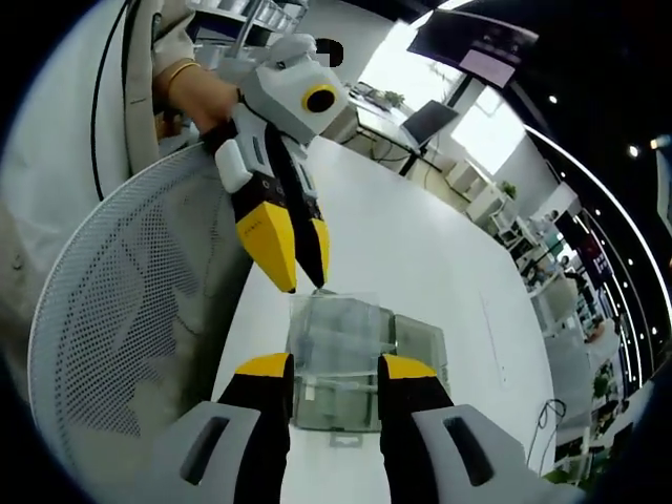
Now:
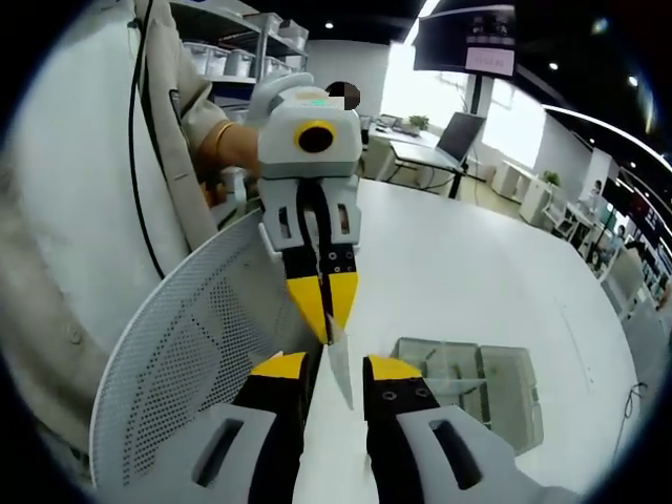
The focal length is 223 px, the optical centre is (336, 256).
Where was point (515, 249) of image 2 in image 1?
[450, 238]
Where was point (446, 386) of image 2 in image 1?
[357, 344]
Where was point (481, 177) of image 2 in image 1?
[437, 166]
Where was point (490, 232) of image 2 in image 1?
[430, 216]
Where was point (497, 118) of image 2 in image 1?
[474, 119]
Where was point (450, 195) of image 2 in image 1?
[401, 172]
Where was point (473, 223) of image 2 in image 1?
[415, 203]
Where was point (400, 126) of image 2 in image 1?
[373, 97]
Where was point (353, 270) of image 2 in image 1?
moved
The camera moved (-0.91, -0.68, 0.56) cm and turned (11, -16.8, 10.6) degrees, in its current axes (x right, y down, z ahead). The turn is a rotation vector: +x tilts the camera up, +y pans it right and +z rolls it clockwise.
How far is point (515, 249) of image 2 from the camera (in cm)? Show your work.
Match in image 1: (450, 238)
Lens distortion: too large to triangulate
Depth by eye ≈ 51.2 cm
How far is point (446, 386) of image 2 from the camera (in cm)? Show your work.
Match in image 1: (357, 344)
Lens distortion: too large to triangulate
Depth by eye ≈ 19.6 cm
